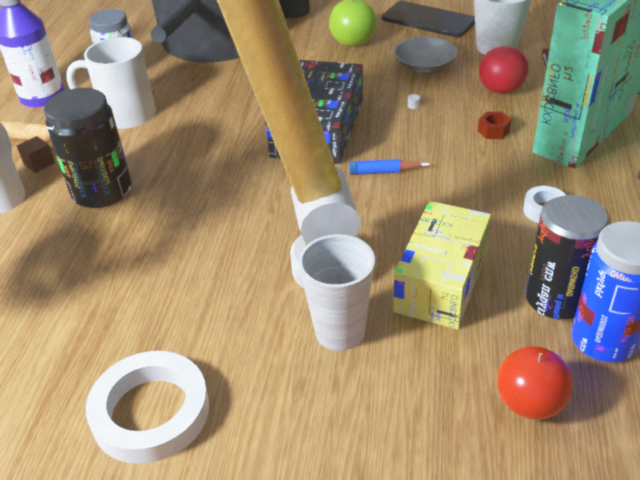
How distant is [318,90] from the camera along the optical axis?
1052 millimetres

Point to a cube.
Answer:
[35,154]

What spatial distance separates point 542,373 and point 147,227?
511 mm

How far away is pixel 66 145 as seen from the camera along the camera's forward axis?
2.983 feet

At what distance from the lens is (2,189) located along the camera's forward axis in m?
0.964

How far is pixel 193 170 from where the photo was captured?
1.031m

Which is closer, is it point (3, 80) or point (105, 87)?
point (105, 87)

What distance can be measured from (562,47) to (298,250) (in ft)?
1.310

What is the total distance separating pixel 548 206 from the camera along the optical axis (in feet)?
2.463

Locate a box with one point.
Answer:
(588,77)

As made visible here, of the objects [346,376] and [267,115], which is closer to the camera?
[267,115]

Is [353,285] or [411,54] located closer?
[353,285]

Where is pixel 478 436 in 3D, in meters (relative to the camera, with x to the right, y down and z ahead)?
(0.146, 0.181, 0.701)

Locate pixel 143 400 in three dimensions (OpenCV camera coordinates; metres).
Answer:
(-0.174, 0.158, 0.750)

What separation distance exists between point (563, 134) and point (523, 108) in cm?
14.2

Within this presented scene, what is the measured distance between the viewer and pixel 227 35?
122.3 cm

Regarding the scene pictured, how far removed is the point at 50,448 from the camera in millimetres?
715

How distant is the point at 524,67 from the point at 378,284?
448 mm

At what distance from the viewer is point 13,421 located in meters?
0.740
